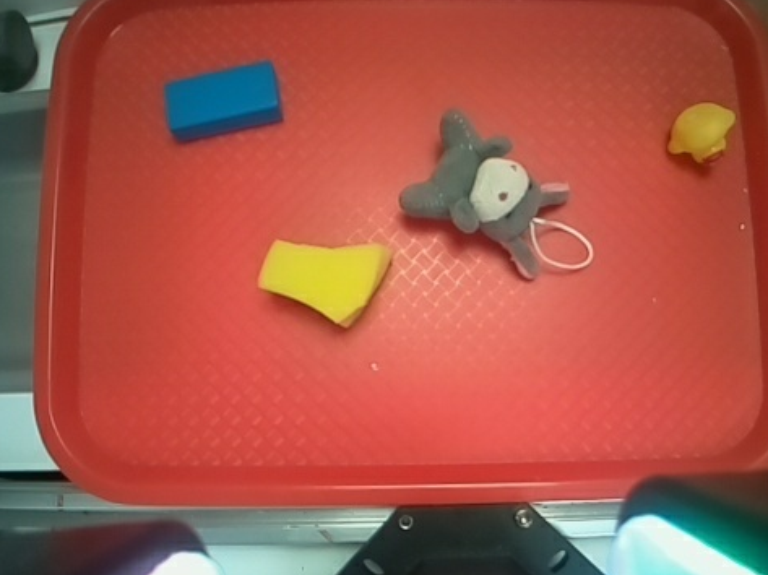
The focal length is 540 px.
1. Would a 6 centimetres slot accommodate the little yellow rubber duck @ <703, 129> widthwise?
Yes
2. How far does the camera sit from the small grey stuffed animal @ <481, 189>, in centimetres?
27.5 centimetres
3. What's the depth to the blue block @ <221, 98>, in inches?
11.3 inches
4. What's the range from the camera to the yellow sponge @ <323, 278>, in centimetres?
28.1 centimetres
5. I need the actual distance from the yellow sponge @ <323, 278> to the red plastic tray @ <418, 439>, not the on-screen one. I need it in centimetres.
9.9 centimetres
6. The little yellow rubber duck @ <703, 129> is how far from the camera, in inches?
11.0 inches
